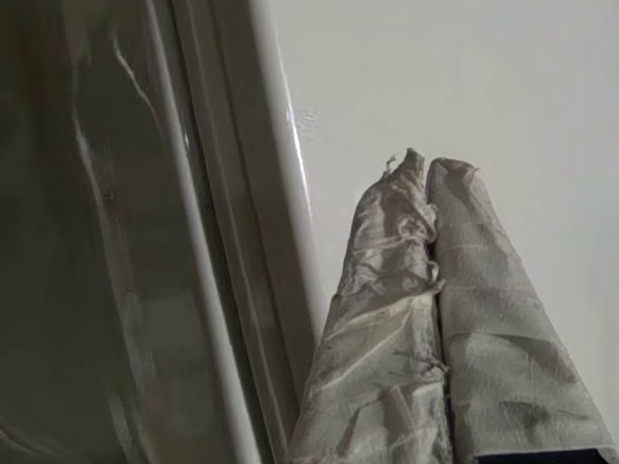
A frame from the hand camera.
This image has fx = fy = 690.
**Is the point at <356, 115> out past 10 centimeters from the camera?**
yes

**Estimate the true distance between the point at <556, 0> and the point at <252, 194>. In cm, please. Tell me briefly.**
Approximately 20.5 centimeters.

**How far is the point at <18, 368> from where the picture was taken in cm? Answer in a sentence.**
It's about 55.3 centimeters away.

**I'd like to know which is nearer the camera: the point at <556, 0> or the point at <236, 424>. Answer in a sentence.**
I'd say the point at <236, 424>.

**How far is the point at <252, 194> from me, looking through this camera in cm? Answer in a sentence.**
The depth is 21.4 centimeters.

